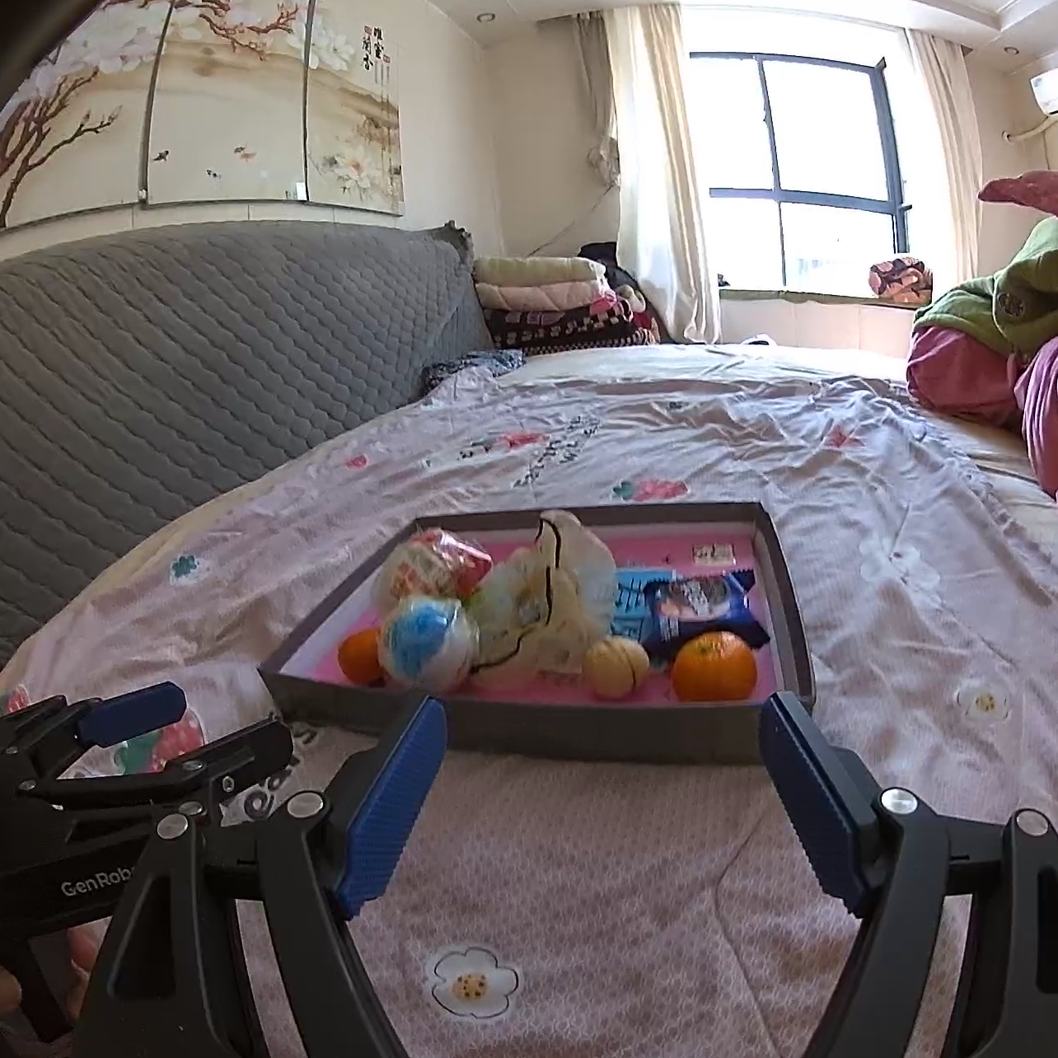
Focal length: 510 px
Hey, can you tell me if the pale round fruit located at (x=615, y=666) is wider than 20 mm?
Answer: Yes
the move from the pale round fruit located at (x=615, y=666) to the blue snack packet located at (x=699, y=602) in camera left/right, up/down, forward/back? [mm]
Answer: Right: 47 mm, then up: 27 mm, then forward: 39 mm
